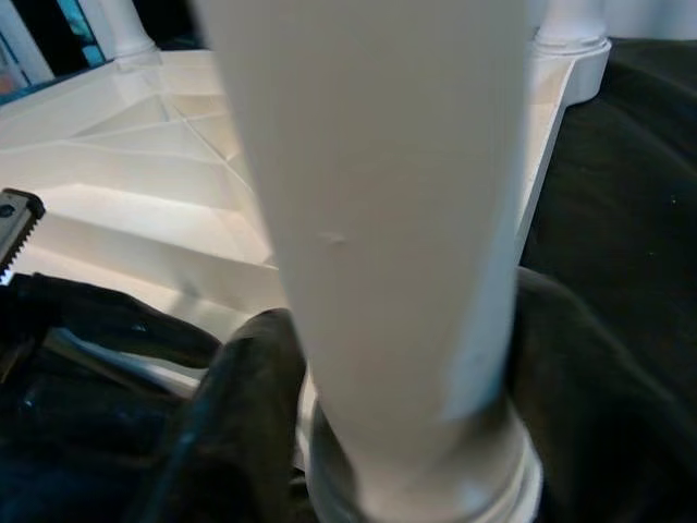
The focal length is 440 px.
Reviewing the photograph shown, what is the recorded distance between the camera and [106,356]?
0.493 feet

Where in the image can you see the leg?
(381, 218)

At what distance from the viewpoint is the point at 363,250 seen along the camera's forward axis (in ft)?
0.18

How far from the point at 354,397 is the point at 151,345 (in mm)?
105

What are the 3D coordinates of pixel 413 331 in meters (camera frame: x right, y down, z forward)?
(0.009, 0.010, 0.060)

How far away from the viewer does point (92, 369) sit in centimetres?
14.6

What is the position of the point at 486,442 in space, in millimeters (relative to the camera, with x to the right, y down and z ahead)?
(24, 33, 77)

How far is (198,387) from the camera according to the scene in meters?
0.07

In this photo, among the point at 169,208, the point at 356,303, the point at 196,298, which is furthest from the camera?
the point at 169,208

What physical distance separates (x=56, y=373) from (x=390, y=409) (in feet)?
0.40

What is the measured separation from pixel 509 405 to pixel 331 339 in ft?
0.12

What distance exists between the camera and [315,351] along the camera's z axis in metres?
0.07

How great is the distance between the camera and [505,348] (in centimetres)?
7.0

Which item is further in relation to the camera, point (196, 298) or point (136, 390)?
point (196, 298)

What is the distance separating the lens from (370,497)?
82 millimetres

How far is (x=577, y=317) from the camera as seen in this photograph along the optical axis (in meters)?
0.07

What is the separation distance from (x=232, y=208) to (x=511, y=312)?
0.798 feet

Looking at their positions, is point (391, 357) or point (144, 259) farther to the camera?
point (144, 259)
